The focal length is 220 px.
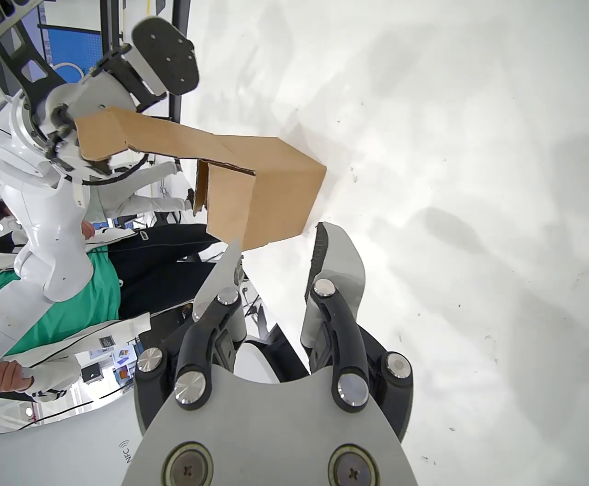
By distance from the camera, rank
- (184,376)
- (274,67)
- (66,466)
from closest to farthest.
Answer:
(184,376), (274,67), (66,466)

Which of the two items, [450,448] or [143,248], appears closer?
[450,448]

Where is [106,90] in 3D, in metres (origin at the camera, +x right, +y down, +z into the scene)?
(-0.138, -0.129, 0.178)

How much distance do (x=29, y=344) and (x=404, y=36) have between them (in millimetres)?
992

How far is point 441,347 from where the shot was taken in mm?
156

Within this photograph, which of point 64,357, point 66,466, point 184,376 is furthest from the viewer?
point 64,357

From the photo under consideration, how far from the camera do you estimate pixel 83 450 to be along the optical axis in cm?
27.2

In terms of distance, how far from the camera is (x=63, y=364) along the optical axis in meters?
0.66

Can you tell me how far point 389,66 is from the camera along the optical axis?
0.454 ft

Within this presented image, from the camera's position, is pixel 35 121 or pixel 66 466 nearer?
pixel 35 121

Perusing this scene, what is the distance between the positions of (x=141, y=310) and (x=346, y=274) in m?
0.90

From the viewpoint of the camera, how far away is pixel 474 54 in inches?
4.03

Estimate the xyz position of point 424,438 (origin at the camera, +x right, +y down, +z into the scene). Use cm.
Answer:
(13.6, 17.2, 18.1)

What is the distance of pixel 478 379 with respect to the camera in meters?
0.14

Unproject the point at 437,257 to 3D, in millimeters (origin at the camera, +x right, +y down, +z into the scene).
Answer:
(114, 9, 145)

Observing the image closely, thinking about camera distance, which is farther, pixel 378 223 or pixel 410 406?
pixel 378 223

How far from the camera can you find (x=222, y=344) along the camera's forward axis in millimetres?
78

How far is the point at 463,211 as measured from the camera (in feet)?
0.42

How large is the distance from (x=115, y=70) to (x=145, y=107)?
3.5 cm

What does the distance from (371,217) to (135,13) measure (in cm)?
378.9

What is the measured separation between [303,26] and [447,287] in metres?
0.24

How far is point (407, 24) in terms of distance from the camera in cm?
12.2

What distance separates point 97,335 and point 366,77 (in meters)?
0.93
